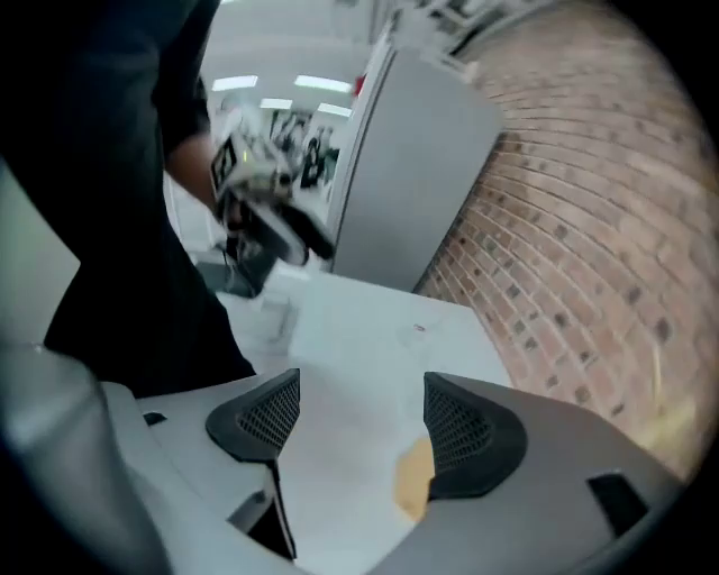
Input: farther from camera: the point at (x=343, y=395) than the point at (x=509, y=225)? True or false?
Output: False.
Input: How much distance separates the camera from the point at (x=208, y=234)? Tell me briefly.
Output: I'd say 1.429 metres.
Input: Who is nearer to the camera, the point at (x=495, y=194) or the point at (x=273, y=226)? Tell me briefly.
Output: Pretty sure it's the point at (x=273, y=226).
